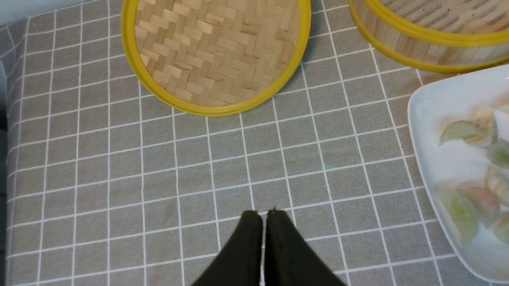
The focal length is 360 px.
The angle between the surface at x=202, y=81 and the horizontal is 8 deg.
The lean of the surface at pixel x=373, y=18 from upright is 4 deg.
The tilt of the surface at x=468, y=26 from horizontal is 1 deg.
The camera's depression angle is 68 deg.
